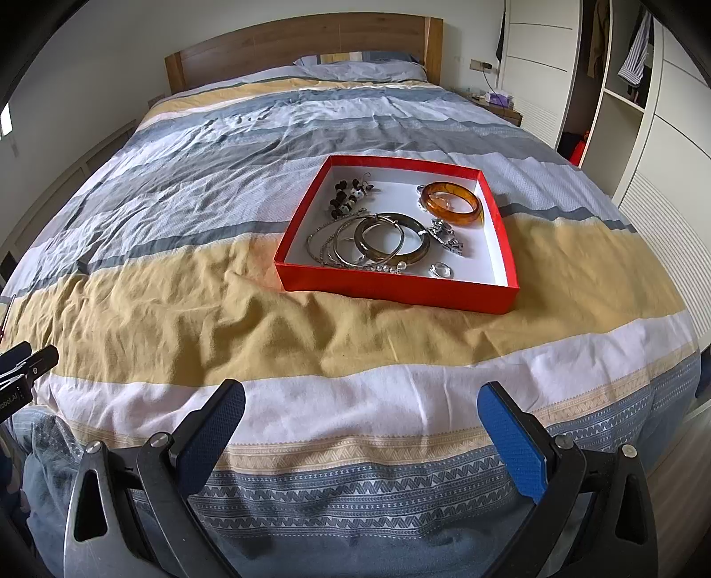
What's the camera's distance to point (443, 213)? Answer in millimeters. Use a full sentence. Point (443, 213) is at a depth of 286 mm.
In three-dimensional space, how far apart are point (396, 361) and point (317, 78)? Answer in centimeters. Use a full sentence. Point (396, 361) and point (317, 78) are 154.9 cm apart.
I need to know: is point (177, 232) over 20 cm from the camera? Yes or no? Yes
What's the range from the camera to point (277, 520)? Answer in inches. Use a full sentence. Measured from the camera, point (277, 520) is 4.9 in away.
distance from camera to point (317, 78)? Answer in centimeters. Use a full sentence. Looking through the camera, point (317, 78) is about 108.4 cm away.
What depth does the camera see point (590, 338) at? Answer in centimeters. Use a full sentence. From where the picture was taken, point (590, 338) is about 18.8 cm away.
